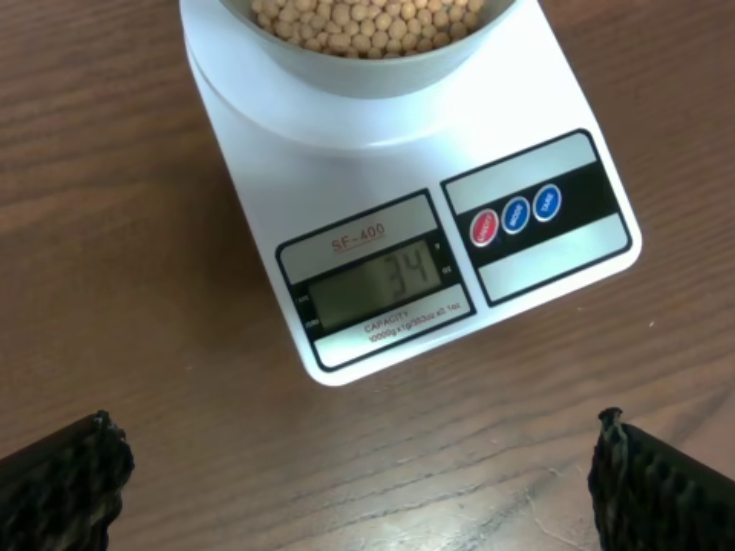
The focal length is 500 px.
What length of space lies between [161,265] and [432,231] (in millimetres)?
119

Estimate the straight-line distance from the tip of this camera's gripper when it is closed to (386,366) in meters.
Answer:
0.11

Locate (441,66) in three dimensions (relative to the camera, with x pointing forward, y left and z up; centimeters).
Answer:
(17.2, -2.6, 7.2)

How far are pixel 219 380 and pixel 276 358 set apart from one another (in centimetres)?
2.6

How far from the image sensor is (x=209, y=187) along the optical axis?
22.4 cm

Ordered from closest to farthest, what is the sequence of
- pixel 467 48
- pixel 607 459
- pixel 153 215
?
pixel 607 459
pixel 467 48
pixel 153 215

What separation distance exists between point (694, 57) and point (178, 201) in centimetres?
25.6

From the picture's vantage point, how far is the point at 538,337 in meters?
0.22

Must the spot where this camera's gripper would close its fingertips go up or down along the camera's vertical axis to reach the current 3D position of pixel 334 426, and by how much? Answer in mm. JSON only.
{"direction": "down", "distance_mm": 30}

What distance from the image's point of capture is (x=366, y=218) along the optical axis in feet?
0.67

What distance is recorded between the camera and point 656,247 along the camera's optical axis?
0.23m

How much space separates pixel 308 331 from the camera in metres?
0.20

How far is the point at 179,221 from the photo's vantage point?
0.726 feet

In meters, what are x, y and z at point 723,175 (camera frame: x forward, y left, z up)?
(0.233, -0.167, 0.047)

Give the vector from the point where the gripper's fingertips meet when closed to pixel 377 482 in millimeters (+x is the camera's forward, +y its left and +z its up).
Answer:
(114, -6, -53)

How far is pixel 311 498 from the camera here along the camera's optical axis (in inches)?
8.15

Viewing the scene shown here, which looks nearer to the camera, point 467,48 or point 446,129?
point 467,48

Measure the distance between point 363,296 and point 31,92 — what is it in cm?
18.2

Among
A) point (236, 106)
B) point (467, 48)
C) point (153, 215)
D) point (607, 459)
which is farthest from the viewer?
point (153, 215)

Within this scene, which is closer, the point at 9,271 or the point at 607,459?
the point at 607,459

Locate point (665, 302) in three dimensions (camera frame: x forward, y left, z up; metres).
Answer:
(0.223, -0.134, -0.012)

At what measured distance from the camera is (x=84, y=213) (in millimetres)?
220

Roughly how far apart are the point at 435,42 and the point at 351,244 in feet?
0.27

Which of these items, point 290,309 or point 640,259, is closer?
point 290,309

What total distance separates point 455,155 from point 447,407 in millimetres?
107

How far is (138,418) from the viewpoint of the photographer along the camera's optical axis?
0.21m

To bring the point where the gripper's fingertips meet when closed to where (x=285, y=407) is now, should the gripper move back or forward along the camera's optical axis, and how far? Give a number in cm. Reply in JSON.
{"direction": "forward", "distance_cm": 11.7}
